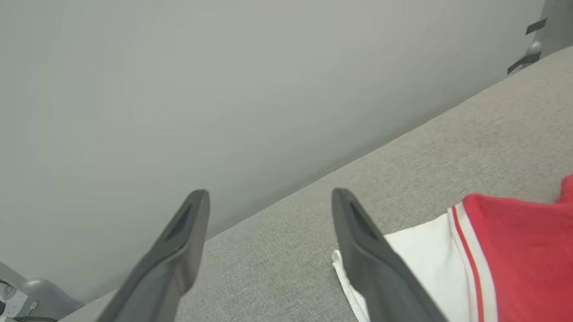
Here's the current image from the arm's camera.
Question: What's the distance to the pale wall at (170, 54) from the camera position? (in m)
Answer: 0.409

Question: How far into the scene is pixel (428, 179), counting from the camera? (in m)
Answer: 0.354

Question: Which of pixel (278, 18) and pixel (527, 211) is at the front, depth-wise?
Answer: pixel (527, 211)

